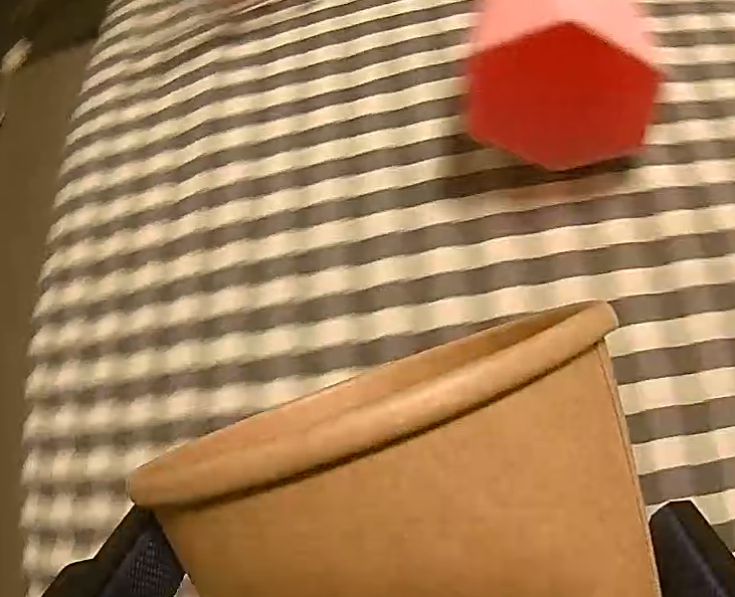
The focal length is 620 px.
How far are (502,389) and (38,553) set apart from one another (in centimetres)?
22.7

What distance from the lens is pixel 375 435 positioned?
7.1cm

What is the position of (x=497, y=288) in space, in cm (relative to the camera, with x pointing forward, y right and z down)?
(20.0, 4.2, -0.3)

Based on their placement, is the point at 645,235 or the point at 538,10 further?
the point at 645,235

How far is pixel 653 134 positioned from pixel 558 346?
0.533 ft

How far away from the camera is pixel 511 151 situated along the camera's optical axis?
7.98 inches

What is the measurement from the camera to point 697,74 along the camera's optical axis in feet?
0.681

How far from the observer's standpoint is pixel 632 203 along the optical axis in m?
0.196

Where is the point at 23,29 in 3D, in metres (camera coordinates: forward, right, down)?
(0.700, -0.478, -0.371)

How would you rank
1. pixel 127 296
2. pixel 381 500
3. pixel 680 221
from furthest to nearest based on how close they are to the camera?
pixel 127 296, pixel 680 221, pixel 381 500

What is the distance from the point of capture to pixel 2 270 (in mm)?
590

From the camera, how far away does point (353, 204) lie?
228 mm

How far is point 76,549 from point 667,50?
30.7 centimetres

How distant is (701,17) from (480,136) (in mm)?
123

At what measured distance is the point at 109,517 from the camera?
211 mm

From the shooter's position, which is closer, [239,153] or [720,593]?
[720,593]

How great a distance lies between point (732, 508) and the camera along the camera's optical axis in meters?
0.151

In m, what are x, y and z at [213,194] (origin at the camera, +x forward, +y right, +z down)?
(0.250, -0.064, -0.043)

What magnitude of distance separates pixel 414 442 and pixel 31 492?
222mm

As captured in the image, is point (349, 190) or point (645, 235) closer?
point (645, 235)

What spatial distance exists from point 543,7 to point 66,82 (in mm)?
698

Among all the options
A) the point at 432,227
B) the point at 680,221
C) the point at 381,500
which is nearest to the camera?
the point at 381,500

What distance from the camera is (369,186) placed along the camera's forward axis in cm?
23.0
